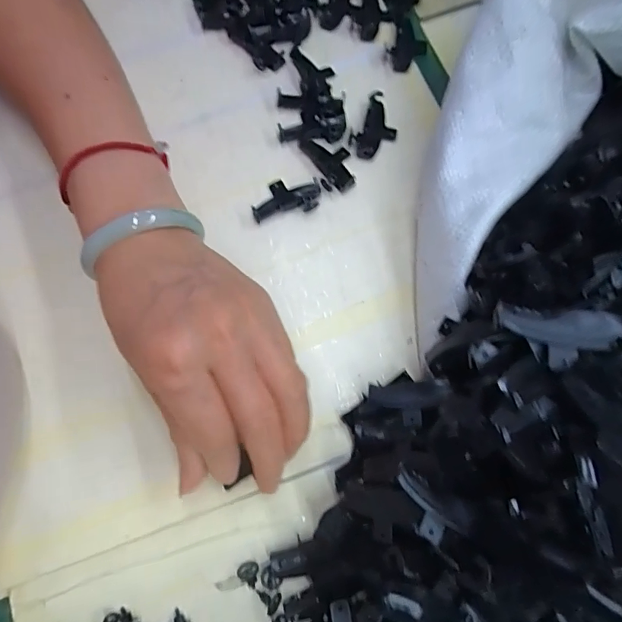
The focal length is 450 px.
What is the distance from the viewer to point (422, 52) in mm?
301

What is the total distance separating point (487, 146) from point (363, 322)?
11.1 centimetres

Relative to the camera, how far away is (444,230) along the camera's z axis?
0.23 m

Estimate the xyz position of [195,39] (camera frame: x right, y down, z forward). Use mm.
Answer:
(-76, -179, 300)

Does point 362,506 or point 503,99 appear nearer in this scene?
point 362,506

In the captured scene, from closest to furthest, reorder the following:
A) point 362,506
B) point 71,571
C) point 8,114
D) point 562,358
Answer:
point 562,358, point 362,506, point 71,571, point 8,114

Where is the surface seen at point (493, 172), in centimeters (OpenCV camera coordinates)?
(9.2, -6.9, 22.7)

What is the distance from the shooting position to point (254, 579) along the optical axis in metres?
0.22

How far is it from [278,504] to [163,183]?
17.7 centimetres

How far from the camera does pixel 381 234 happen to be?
0.27m

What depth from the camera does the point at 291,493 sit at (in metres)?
0.23

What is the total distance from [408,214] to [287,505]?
6.87 inches

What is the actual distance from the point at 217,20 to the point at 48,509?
30.6cm

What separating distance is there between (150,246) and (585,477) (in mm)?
188

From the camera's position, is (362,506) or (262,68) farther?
(262,68)

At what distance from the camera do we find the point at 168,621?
0.22m

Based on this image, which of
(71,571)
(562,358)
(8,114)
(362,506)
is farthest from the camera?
(8,114)

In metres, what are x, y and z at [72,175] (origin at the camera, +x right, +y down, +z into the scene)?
(-0.115, -0.065, 0.218)

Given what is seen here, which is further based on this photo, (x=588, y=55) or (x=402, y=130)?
(x=402, y=130)

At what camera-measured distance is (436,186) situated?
23.8cm

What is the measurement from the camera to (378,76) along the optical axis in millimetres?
290

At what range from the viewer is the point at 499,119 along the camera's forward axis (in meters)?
0.23

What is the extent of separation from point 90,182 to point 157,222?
0.150ft
